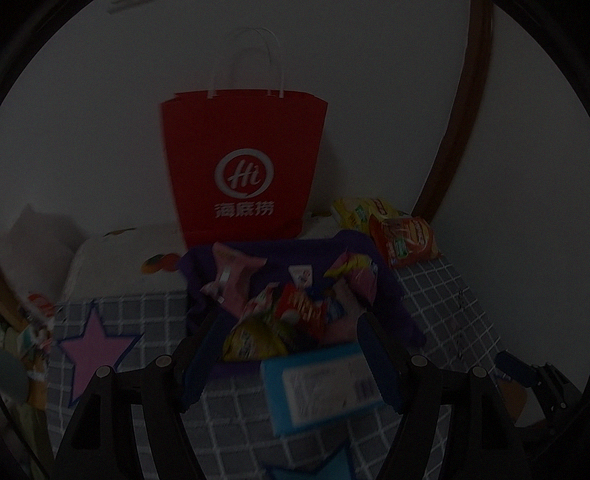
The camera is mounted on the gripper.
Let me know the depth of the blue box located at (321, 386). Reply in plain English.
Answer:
Maybe 216 mm.
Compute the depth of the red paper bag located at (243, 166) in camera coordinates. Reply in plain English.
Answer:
Its depth is about 302 mm.
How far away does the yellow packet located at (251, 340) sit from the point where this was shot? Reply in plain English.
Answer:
The camera is 251 mm from the yellow packet located at (251, 340).
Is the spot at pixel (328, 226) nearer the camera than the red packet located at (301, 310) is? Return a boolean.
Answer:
False
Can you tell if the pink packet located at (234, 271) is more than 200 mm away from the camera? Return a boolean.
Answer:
True
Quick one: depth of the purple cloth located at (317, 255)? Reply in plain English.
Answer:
Close to 416 mm.
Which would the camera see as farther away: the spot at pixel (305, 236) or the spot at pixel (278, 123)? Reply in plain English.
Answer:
The spot at pixel (305, 236) is the farther one.
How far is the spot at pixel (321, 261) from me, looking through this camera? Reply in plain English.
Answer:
Roughly 413 mm.
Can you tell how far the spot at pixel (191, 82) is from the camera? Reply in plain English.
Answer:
That's 269 mm.
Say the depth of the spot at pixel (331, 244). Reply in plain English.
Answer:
It's 422 mm away.
